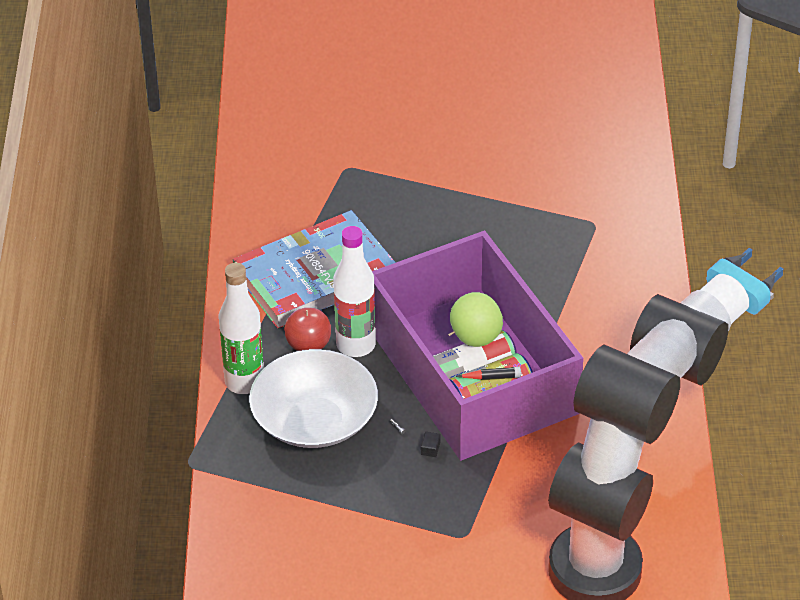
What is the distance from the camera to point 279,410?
3542mm

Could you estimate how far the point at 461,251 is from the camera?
11.933 ft

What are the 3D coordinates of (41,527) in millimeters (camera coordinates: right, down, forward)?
(-511, 325, 3417)

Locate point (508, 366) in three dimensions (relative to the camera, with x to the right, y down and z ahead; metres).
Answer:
(0.159, 0.098, 3.515)

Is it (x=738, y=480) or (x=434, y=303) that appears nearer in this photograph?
(x=434, y=303)

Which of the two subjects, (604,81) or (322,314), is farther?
(604,81)

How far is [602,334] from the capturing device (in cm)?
365.5

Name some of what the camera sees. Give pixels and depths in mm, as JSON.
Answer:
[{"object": "bowl", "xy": [313, 398], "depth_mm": 3562}, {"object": "bottle", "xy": [354, 298], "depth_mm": 3537}]

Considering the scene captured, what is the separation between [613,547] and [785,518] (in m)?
1.440

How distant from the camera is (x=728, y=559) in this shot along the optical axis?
4.540 m

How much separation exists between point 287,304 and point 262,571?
494mm

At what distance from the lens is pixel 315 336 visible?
141.35 inches

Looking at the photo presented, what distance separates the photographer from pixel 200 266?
5.112m

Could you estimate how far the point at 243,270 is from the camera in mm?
3431

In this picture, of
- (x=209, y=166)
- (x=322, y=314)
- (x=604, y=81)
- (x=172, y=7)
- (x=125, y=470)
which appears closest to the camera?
(x=322, y=314)

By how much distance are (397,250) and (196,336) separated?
1.261 m

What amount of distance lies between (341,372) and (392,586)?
1.268 ft

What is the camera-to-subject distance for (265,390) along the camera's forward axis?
353.9 cm
